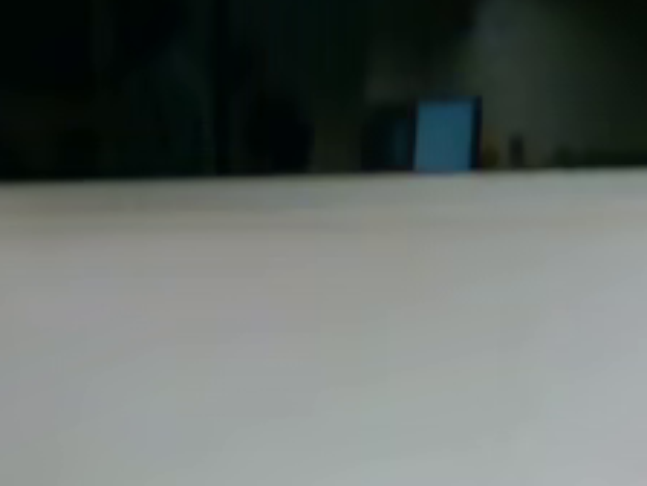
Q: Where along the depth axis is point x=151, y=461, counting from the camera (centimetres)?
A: 64.5
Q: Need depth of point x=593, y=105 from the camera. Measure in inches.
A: 27.4
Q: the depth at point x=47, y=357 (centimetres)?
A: 62.0
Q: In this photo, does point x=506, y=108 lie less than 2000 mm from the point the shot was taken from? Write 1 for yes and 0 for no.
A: 1
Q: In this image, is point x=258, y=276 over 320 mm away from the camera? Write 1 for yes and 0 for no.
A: 1
